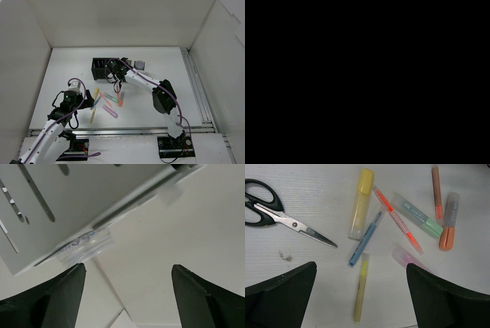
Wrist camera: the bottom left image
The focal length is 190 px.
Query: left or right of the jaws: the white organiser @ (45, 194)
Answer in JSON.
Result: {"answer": "left"}
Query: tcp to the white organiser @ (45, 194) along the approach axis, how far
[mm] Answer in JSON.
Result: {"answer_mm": 18}
